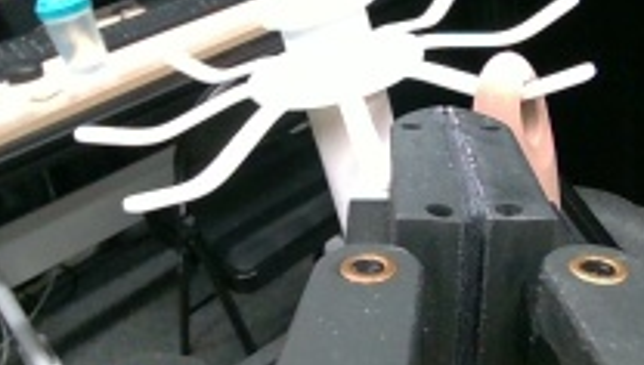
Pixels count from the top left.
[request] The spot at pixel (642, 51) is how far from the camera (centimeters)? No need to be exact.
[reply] 132 cm
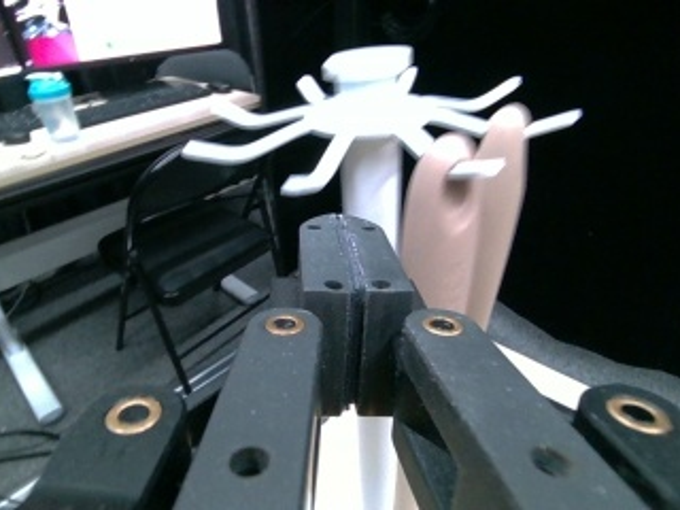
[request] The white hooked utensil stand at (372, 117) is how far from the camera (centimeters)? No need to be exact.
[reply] 14 cm
